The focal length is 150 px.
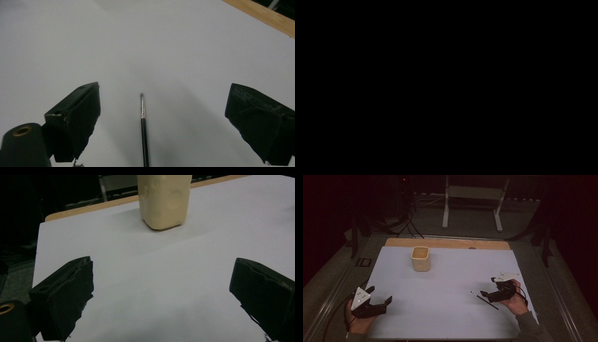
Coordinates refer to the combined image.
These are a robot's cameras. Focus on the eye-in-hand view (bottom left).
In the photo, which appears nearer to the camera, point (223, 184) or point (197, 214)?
point (197, 214)

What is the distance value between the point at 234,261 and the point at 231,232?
85 mm

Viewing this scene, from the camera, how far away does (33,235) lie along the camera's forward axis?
121.8cm

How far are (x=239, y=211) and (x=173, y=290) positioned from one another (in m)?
0.286

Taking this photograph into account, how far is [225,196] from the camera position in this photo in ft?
1.411

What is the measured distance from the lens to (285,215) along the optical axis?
0.337m

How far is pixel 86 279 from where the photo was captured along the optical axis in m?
0.085

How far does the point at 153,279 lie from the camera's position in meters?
0.218

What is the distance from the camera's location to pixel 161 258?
0.250 meters

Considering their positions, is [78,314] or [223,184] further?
[223,184]

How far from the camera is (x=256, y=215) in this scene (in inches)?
13.51

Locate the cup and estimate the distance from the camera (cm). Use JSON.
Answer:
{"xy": [164, 201], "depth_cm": 26.5}

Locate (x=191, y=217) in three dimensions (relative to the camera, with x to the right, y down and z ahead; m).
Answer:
(0.100, -0.094, 0.347)

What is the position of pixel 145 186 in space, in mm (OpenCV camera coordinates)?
(-3, -127, 264)

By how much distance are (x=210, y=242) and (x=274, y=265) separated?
0.322ft

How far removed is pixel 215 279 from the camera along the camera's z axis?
0.214 meters

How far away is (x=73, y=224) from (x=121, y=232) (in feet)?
0.412

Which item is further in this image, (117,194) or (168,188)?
(117,194)
